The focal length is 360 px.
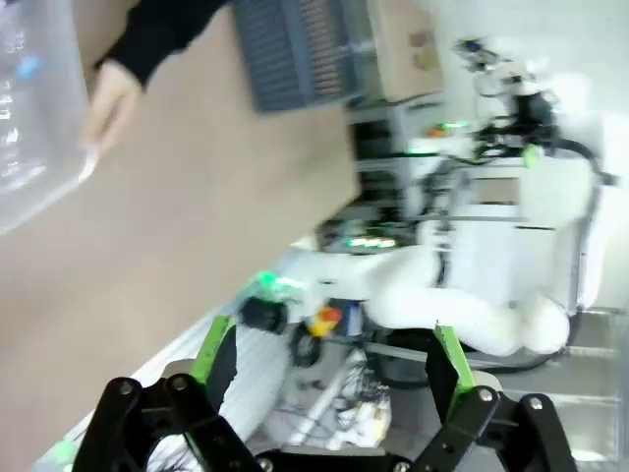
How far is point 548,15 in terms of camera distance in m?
1.809

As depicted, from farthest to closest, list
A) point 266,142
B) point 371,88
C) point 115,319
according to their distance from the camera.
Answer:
1. point 371,88
2. point 266,142
3. point 115,319

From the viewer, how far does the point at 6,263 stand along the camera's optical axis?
1.024ft

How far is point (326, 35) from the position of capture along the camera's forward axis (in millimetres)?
701

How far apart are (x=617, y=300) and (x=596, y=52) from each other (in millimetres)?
2127

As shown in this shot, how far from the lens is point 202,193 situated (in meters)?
0.567

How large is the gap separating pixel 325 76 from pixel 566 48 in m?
2.316

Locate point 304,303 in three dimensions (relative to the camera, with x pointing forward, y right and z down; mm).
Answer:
(932, -27, 164)

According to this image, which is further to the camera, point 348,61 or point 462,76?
point 462,76

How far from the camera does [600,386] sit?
1913 mm

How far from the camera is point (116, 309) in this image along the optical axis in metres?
0.448

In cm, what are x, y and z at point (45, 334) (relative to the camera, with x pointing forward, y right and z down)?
(35.6, -34.6, 12.0)

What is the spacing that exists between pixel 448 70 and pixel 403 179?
132.9 cm

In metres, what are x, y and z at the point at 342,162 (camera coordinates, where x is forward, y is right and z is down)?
(0.918, 0.074, -0.206)

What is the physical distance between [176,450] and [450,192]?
1.910 m

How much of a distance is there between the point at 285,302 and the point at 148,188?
0.536m

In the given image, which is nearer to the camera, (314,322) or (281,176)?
(281,176)

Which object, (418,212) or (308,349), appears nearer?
(308,349)

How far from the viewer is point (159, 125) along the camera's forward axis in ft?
1.588

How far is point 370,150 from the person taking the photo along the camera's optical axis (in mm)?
1956

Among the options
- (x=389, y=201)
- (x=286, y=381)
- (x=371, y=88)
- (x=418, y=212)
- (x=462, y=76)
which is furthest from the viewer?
(x=462, y=76)

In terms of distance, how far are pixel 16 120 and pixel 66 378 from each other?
341mm

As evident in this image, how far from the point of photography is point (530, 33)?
1945 millimetres
